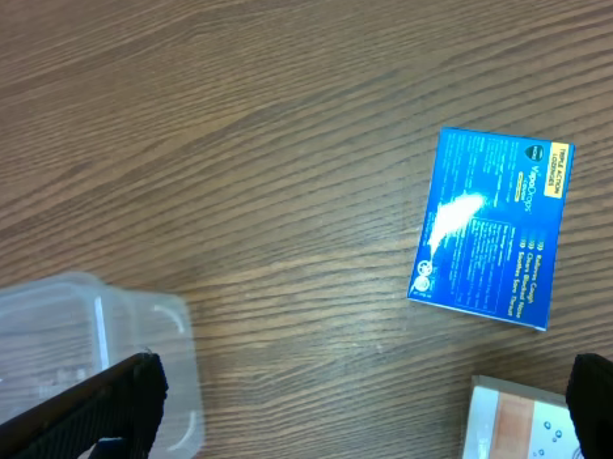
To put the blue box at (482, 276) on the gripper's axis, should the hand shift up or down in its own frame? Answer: down
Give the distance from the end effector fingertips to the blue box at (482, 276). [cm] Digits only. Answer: 17.8
